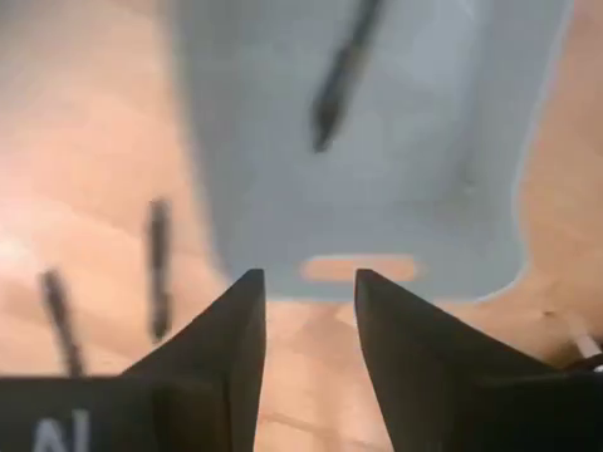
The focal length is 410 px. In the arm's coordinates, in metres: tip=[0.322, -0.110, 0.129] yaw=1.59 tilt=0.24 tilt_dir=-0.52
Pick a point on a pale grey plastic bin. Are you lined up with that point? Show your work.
Pale grey plastic bin: pixel (423, 151)
Where the gripper would land: (323, 122)
Offset right in the image ≈ 0.058 m
Offset up in the image ≈ -0.015 m
Image right, in the arm's axes = (cos(yaw), sin(yaw)) = (cos(1.59), sin(1.59)) = (-0.019, 1.000)
Image up, in the arm's axes = (-sin(yaw), cos(yaw)) = (-1.000, -0.019)
Move = offset right × image right + offset up × image up = 0.058 × (-0.019, 1.000) + (-0.015) × (-1.000, -0.019) = (0.014, 0.058) m
Target = tip + move = (0.322, -0.110) + (0.014, 0.058) = (0.336, -0.052) m
Distance to move = √(0.014² + 0.058²) = 0.060 m
Lined up (within 0.02 m)? 0.060 ≥ 0.02, so no
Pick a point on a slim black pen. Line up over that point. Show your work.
Slim black pen: pixel (342, 75)
Where the gripper would land: (323, 122)
Offset right in the image ≈ 0.007 m
Offset up in the image ≈ 0.025 m
Image right, in the arm's axes = (cos(yaw), sin(yaw)) = (cos(1.59), sin(1.59)) = (-0.019, 1.000)
Image up, in the arm's axes = (-sin(yaw), cos(yaw)) = (-1.000, -0.019)
Move = offset right × image right + offset up × image up = 0.007 × (-0.019, 1.000) + 0.025 × (-1.000, -0.019) = (-0.025, 0.007) m
Target = tip + move = (0.322, -0.110) + (-0.025, 0.007) = (0.297, -0.103) m
Distance to move = √((-0.025)² + 0.007²) = 0.026 m
Lined up to begin with (within 0.02 m)? 0.026 ≥ 0.02, so no
